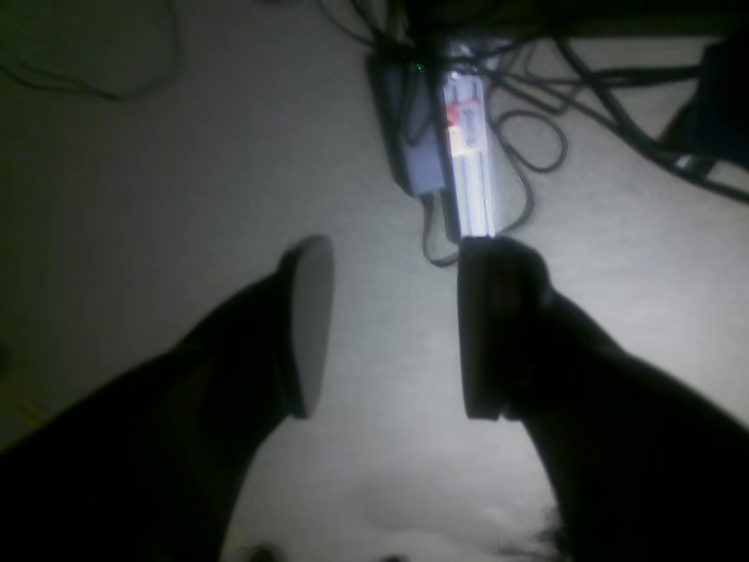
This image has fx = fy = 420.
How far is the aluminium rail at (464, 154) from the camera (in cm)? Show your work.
True size ≈ 6.4 cm
Edges: (449, 157), (489, 151)
Size in the image = √((489 − 449)² + (157 − 151)²) = 40 px
Depth = focal length × true size ÷ size in the image = 420 × 6.4 ÷ 40 = 67.2 cm
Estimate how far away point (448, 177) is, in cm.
67.6
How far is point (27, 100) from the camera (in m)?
0.584
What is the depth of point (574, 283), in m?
0.846
